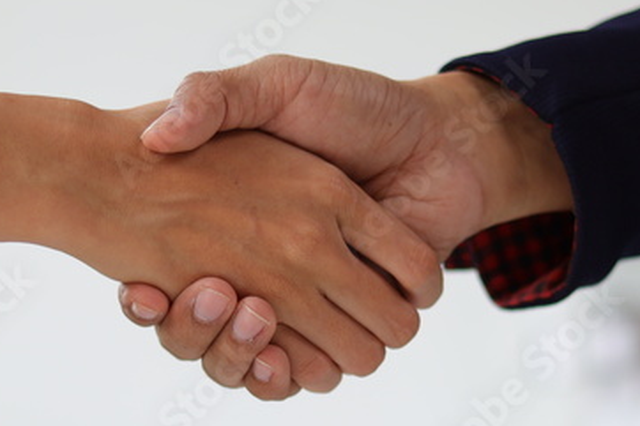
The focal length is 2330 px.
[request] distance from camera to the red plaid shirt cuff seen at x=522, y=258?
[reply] From the viewpoint of this photo, the red plaid shirt cuff seen at x=522, y=258 is 117.0 cm away.
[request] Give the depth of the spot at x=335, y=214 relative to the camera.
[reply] The spot at x=335, y=214 lies at roughly 108.6 cm from the camera.
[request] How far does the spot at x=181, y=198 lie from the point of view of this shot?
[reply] From the viewpoint of this photo, the spot at x=181, y=198 is 103.9 cm away.
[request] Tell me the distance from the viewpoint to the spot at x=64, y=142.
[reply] In camera coordinates, the spot at x=64, y=142 has a depth of 95.6 cm.
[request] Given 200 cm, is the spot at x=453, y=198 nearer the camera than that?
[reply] Yes
